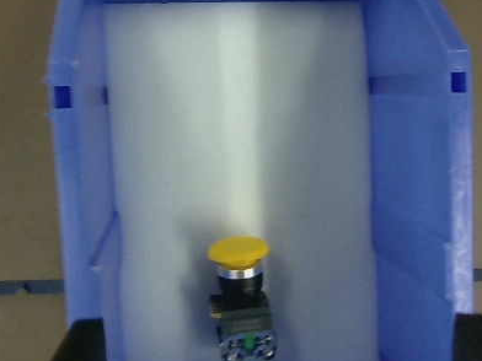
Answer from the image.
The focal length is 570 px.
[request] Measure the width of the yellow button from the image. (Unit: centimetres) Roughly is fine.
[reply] About 4 cm.
